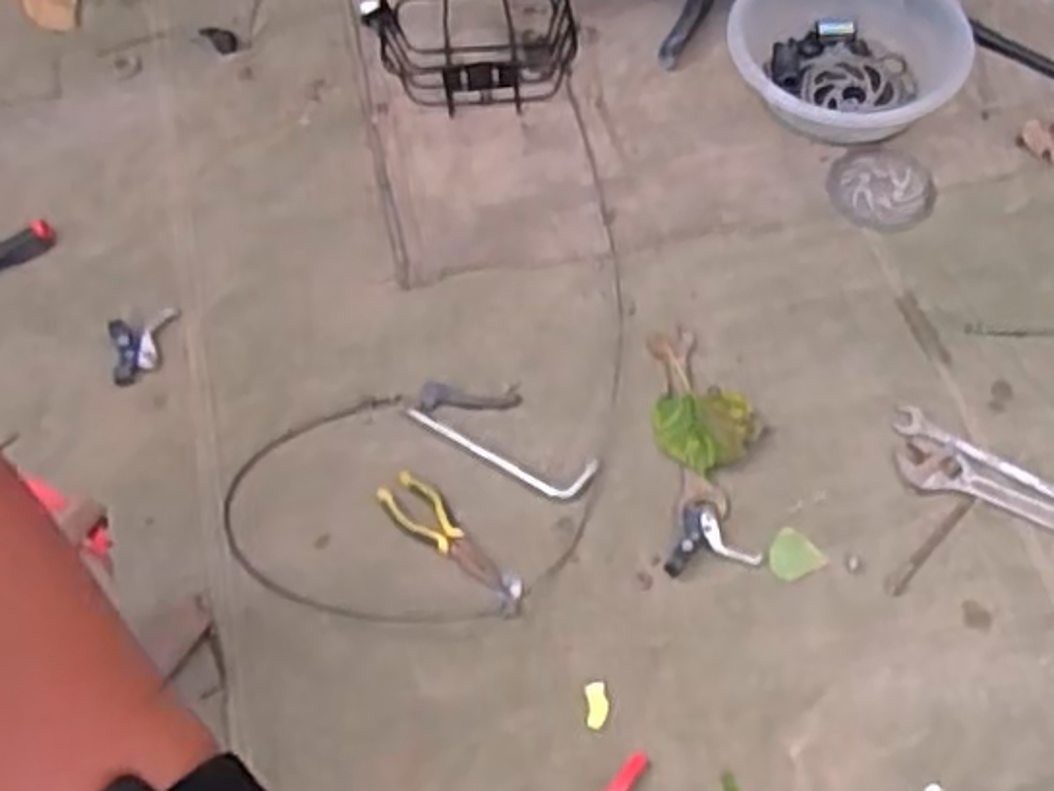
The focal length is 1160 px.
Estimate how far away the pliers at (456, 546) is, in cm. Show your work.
Edges: (383, 485), (523, 594)
Physical size across the line of sight ≈ 20.4 cm
Apparent size = √((523 - 383)² + (594 - 485)²) = 177 px
Distance = focal length × physical size / apparent size = 1160 × 20.4 / 177 = 133.7 cm
